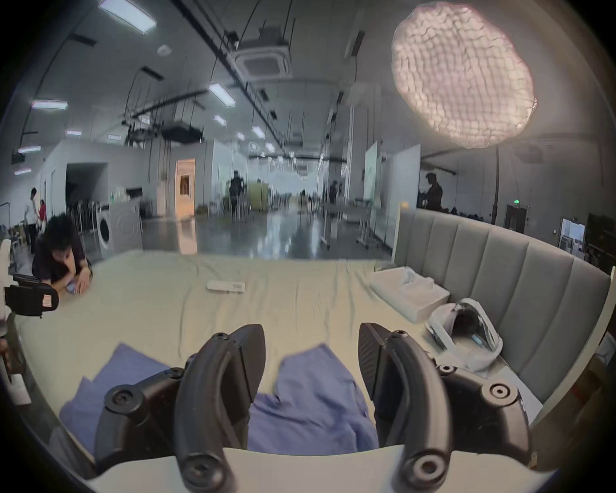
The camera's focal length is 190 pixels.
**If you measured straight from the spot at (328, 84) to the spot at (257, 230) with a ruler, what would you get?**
Around 539 cm, point to point.

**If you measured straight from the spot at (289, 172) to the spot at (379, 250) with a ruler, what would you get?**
Around 497 cm, point to point.

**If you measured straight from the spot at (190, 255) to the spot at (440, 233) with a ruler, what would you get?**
Around 136 cm, point to point.

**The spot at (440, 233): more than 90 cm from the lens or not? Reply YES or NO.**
NO

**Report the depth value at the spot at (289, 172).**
675 cm.

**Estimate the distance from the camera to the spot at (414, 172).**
Roughly 239 cm from the viewpoint.

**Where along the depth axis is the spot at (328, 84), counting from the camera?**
About 466 cm.

